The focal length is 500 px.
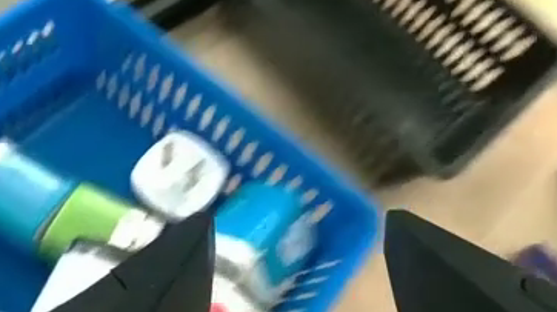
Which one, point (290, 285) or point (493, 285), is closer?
point (493, 285)

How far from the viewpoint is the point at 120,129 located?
0.713 ft

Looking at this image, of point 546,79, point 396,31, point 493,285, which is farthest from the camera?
point 396,31

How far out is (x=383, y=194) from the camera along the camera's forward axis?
23.4 cm

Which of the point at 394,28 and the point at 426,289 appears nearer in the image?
the point at 426,289

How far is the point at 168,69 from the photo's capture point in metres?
0.18

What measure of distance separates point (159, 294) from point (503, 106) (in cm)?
20.8

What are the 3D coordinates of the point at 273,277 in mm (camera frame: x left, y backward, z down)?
(2, -167, 40)

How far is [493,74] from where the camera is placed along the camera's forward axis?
265 mm

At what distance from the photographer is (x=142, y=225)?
6.35 inches

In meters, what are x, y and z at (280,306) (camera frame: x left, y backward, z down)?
(0.000, -0.166, 0.050)

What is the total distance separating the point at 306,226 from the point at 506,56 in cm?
15.0

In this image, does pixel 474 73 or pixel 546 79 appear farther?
pixel 474 73

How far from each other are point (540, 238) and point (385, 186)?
0.266ft

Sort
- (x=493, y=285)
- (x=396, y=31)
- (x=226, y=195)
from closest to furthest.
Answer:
(x=493, y=285) → (x=226, y=195) → (x=396, y=31)

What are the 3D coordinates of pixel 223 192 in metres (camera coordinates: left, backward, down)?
(0.022, -0.198, 0.015)

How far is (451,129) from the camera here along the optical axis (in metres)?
0.26

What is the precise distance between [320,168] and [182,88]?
60 mm

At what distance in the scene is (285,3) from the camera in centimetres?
27.6

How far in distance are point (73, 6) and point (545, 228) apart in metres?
0.24

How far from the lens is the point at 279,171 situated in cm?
18.3

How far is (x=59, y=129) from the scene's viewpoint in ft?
0.69

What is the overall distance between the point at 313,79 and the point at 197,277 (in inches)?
5.78
